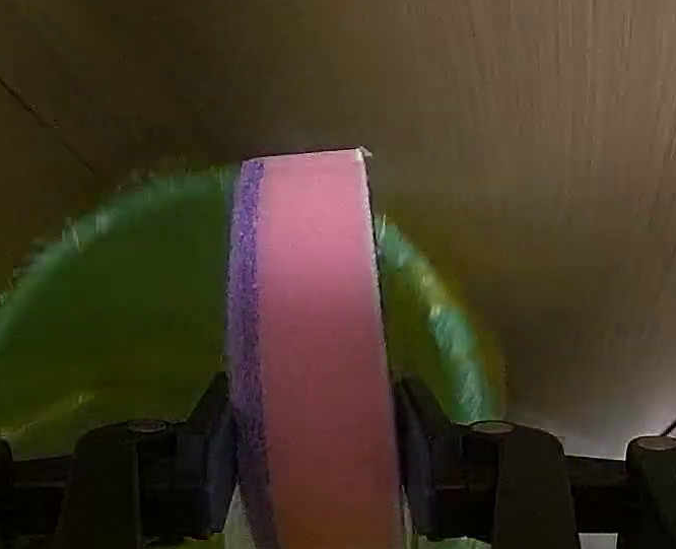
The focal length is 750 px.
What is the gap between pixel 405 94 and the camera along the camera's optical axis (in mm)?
265

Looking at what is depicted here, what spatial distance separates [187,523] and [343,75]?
215 millimetres

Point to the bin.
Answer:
[104,340]

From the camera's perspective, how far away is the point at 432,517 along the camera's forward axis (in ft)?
0.319

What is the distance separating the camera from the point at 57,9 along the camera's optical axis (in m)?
0.371

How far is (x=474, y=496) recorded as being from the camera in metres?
0.095

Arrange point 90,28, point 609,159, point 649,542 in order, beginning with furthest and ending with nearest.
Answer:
point 90,28 > point 609,159 > point 649,542

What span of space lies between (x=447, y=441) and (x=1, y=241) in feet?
1.332

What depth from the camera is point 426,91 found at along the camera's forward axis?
253 mm

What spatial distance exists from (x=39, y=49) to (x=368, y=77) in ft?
0.727

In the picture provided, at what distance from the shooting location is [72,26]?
15.08 inches

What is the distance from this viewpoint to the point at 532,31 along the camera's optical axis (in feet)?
0.628

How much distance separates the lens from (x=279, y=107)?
346 mm

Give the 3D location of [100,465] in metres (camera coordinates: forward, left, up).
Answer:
(0.084, 0.028, -0.023)

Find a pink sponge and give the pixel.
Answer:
(317,340)

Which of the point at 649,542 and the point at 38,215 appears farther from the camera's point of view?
the point at 38,215

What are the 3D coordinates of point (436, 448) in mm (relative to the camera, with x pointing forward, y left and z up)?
(102, -14, -24)

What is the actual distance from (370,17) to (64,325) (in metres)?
0.314

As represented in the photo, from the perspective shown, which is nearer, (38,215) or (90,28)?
(90,28)
